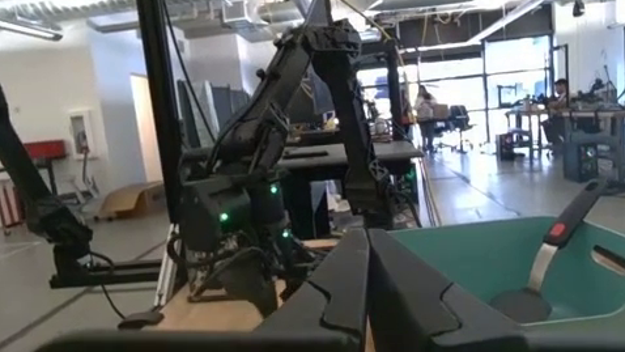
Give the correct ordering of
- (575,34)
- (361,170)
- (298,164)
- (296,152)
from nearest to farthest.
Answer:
(361,170) → (298,164) → (296,152) → (575,34)

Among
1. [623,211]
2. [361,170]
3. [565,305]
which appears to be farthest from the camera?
[623,211]

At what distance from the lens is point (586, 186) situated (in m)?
0.525

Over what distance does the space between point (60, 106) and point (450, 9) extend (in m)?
4.682

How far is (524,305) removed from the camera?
46.3cm

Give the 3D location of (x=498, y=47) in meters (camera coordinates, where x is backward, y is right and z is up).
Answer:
(-4.993, 2.250, 1.545)

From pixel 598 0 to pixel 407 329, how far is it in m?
5.938

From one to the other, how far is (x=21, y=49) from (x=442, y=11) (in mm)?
4852

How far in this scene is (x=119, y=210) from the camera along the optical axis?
15.442 ft

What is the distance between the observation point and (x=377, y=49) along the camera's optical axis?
5.490 feet

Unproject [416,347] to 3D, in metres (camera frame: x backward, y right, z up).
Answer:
(-0.064, 0.016, -0.026)

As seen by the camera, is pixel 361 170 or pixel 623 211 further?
pixel 623 211

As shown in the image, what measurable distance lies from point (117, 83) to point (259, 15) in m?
1.886

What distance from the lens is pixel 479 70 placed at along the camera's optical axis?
16.655ft

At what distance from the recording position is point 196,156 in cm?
69.4

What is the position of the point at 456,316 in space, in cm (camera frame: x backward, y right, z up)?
(-6.2, 2.2, -2.1)

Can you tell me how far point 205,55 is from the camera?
211.28 inches

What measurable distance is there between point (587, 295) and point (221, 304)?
50.3cm

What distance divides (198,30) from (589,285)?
17.987 feet

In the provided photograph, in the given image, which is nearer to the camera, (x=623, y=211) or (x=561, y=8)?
(x=623, y=211)

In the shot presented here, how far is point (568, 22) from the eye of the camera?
4.745m

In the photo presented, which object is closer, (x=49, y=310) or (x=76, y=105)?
(x=49, y=310)

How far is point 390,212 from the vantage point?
2.466 feet
